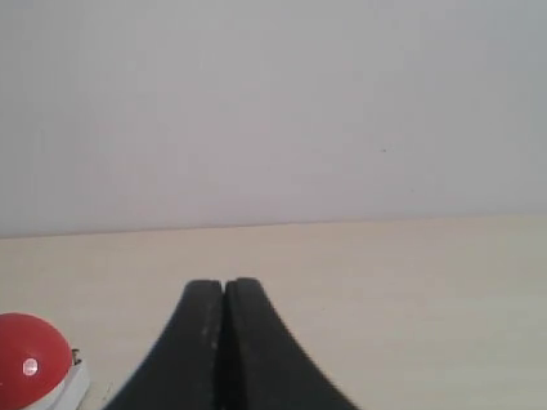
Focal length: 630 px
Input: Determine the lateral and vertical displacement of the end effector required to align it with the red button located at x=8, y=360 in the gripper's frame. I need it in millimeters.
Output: 131 mm left and 193 mm down
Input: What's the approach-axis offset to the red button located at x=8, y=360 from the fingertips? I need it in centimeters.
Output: 23.3 cm
